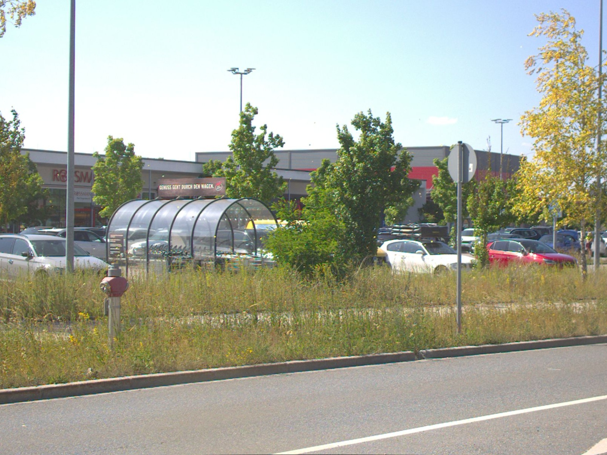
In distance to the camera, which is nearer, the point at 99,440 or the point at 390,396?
the point at 99,440

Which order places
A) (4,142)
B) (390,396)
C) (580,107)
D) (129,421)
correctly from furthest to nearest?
1. (580,107)
2. (4,142)
3. (390,396)
4. (129,421)

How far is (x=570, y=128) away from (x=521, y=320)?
15.1m

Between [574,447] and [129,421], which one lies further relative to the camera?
[129,421]

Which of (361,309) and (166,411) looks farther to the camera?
(361,309)

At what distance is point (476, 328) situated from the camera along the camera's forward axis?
17.5 metres

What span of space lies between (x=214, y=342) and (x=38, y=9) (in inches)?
312

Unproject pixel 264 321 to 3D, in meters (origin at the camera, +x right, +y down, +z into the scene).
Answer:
(-0.50, 1.21, 16.83)

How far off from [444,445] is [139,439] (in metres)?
2.15

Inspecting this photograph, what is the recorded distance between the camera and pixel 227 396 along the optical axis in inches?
461

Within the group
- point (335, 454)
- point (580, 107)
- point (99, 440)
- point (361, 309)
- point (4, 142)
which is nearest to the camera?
point (335, 454)

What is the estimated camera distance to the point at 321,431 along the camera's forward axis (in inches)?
379

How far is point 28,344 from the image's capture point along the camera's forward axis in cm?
1297

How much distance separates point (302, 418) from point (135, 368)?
306cm

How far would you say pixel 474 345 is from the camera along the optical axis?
54.4 ft

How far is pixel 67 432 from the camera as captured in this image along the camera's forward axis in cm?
959

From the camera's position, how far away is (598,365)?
1471cm

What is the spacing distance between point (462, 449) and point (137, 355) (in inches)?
204

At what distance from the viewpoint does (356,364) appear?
14.7m

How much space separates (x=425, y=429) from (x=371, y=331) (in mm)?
6276

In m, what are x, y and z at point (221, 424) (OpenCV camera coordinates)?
(-0.63, 1.50, 9.98)

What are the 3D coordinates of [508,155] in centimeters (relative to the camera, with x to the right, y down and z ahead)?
(604, -211, 3827)

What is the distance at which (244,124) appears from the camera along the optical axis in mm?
52380
